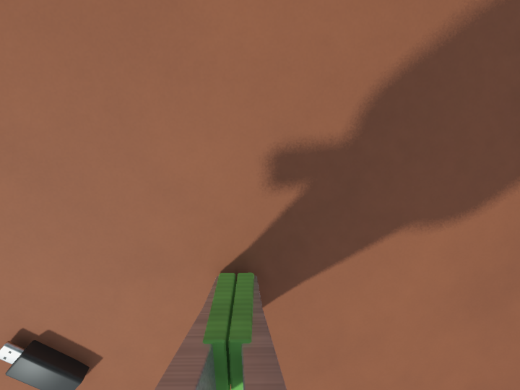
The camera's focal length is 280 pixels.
How far must the fingertips go to be at the plug? Tell me briefly. -> 3.1 inches away.
Find the depth of the spot at pixel (448, 251). Tell me briefly. -> Close to 4.7 inches.
Q: fingertip offset to the spot at pixel (516, 356) in gripper frame? Reply in plain English. -> 5.6 inches right, 2.1 inches down and 0.8 inches forward in the hand's frame.
